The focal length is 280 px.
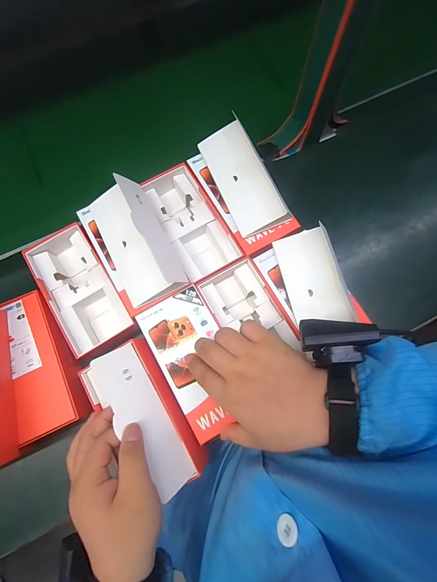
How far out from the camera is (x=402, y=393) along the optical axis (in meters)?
0.220

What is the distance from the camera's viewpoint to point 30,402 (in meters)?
0.341

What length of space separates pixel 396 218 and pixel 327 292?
23.3 cm

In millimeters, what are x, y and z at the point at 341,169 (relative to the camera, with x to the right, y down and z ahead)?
(220, -216, 490)

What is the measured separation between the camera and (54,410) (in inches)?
13.28

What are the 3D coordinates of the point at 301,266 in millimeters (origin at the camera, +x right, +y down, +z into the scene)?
(110, -32, 366)

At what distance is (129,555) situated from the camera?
23.7 cm

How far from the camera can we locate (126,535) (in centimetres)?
23.9

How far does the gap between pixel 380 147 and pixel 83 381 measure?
0.618 meters

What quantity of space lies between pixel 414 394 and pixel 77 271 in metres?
0.456

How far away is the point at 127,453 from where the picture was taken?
0.275 meters

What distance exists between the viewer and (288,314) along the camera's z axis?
36.6 centimetres

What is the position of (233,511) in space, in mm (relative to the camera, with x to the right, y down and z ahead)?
(14, 215, 268)

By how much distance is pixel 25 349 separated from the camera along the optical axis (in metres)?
0.355

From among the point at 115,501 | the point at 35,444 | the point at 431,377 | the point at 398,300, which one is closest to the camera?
the point at 431,377

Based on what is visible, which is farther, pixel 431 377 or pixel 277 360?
pixel 277 360

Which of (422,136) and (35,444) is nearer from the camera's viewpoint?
(35,444)

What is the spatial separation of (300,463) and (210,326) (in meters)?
0.178

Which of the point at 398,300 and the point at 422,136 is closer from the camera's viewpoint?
the point at 398,300

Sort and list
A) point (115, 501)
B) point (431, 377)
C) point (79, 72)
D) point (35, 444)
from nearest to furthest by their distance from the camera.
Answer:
point (431, 377), point (115, 501), point (35, 444), point (79, 72)

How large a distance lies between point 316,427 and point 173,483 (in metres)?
0.167

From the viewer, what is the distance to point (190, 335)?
0.358 metres

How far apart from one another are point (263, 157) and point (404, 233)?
0.270 meters
